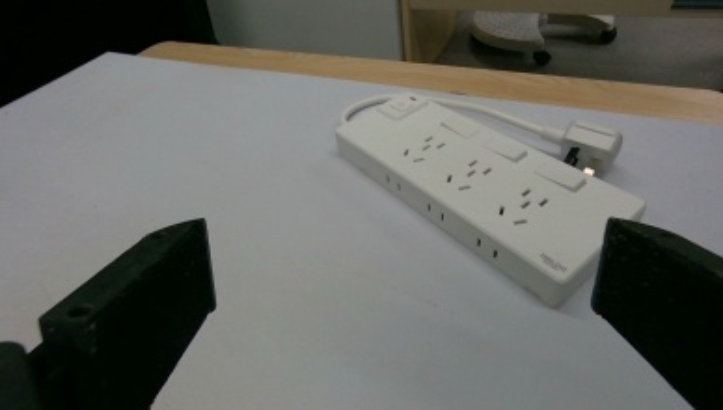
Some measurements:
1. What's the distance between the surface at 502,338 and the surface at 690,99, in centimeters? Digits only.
33.8
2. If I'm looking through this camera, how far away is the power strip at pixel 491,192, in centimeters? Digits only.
26.1
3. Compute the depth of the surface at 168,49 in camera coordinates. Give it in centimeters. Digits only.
67.2
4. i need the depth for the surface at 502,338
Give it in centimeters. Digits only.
21.5
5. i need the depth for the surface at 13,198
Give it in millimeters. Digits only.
376
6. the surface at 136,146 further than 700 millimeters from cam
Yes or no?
No
